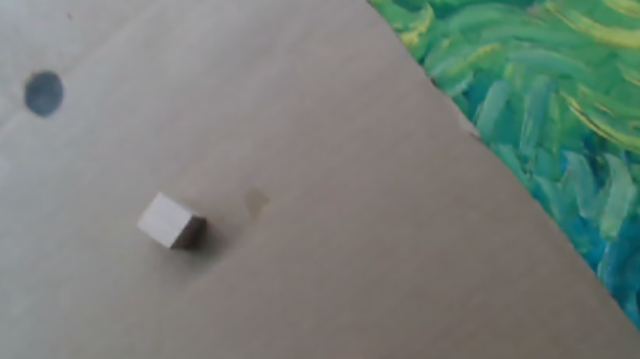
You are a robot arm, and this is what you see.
The cardboard at 116,347 won't move. To reach it, does the block at 170,223 go up or down in the image?
[A] down
[B] up
=> A
Hey, can you tell me if the block at 170,223 is wider than 47mm?
[A] Yes
[B] No
=> B
Which horizontal direction must the cardboard at 116,347 itself travel to be centred in the picture?
[A] left
[B] right
=> B
